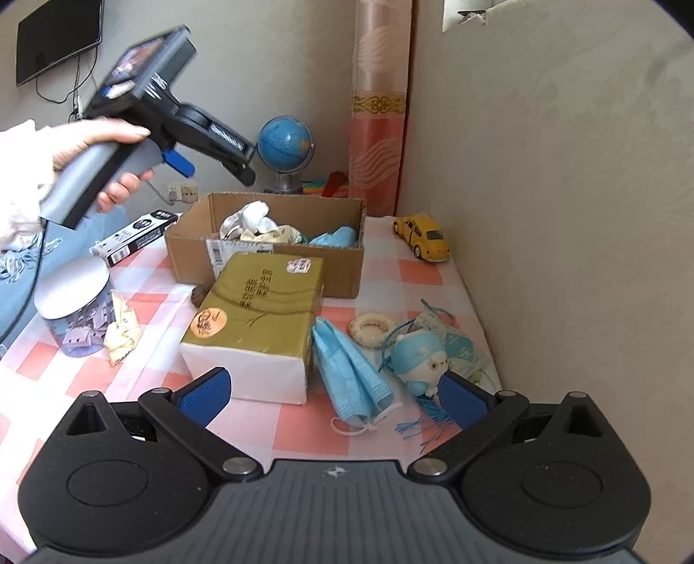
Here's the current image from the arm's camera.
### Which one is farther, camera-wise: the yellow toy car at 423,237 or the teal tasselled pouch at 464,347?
The yellow toy car.

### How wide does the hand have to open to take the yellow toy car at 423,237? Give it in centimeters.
Roughly 5.4 cm.

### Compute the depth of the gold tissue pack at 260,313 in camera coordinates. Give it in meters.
Depth: 0.244 m.

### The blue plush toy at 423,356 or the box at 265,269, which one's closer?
The blue plush toy is closest.

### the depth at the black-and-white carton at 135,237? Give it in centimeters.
It's roughly 43.9 cm from the lens.

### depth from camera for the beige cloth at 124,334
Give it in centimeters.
Depth: 27.4 cm.

